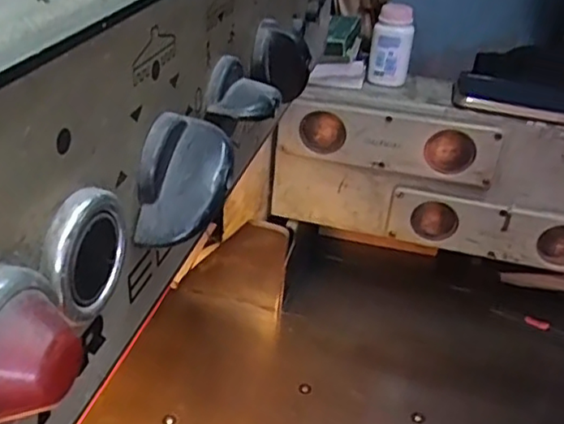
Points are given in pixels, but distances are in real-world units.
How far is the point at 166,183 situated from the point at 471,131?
1.735ft

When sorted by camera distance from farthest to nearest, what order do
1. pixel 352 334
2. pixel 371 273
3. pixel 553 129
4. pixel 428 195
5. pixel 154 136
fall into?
pixel 371 273, pixel 352 334, pixel 428 195, pixel 553 129, pixel 154 136

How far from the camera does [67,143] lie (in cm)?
15.0

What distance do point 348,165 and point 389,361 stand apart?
9.22 inches

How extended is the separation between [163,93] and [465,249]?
0.602m

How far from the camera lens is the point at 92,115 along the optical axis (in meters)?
0.160

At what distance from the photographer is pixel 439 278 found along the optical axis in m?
0.870

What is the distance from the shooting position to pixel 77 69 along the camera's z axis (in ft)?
0.488

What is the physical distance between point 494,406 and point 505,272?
0.205 m

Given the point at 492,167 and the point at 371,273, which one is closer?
the point at 492,167

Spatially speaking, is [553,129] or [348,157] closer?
[553,129]

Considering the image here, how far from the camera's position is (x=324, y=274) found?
888mm

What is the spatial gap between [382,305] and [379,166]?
212 millimetres

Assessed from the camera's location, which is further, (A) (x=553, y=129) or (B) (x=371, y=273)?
(B) (x=371, y=273)

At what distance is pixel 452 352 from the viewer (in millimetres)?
745

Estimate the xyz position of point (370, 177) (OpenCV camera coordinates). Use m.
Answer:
(0.100, -0.039, 0.726)

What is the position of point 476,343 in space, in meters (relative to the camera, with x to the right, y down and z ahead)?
(0.228, 0.154, 0.755)

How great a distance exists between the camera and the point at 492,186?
69.0cm

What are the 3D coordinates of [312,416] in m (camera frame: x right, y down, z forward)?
(0.032, 0.213, 0.667)

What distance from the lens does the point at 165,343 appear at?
2.407ft

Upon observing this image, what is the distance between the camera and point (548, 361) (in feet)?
2.531

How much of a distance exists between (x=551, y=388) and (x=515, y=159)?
263 mm

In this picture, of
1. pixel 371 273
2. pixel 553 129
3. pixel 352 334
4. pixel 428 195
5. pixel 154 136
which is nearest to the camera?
pixel 154 136
